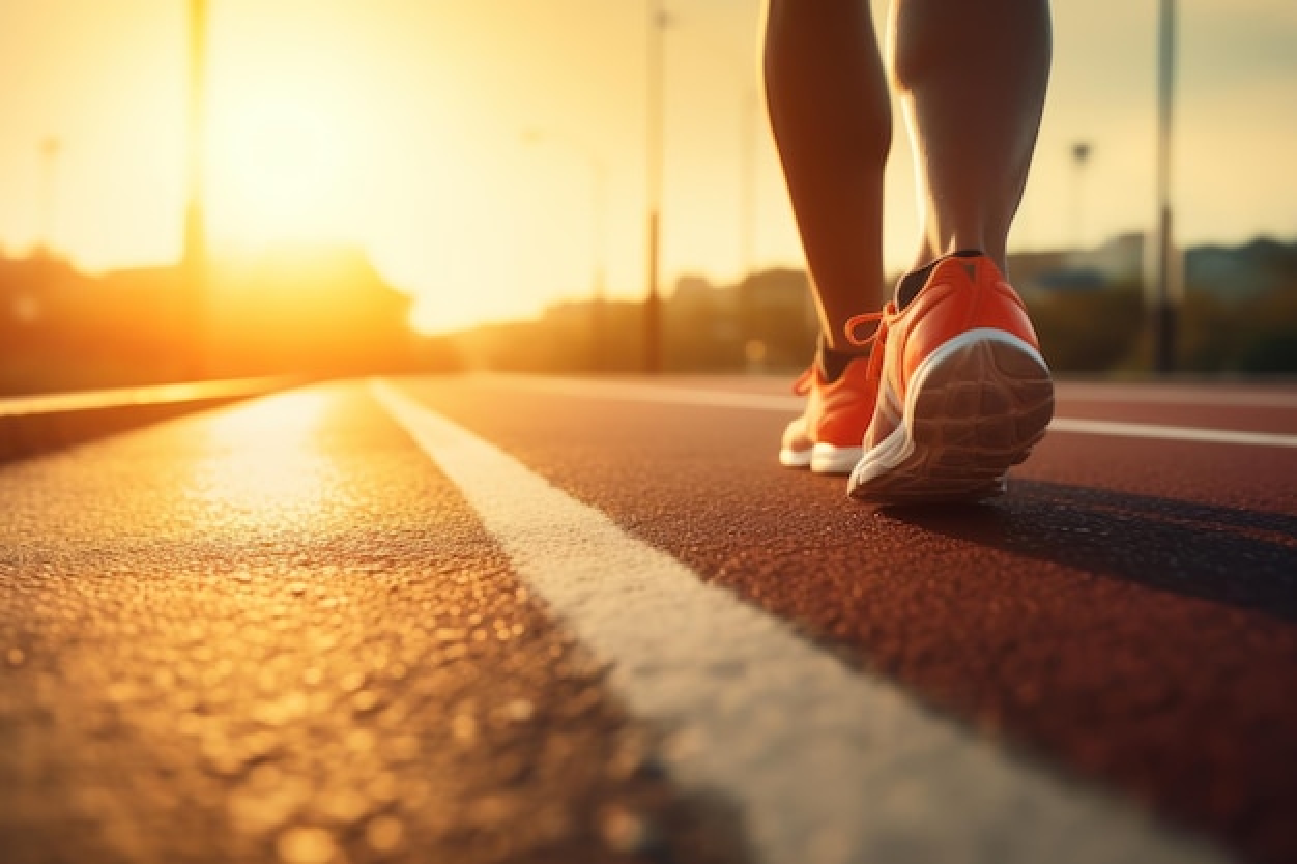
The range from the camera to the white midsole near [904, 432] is 116 cm.
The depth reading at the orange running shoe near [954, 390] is 111 cm.
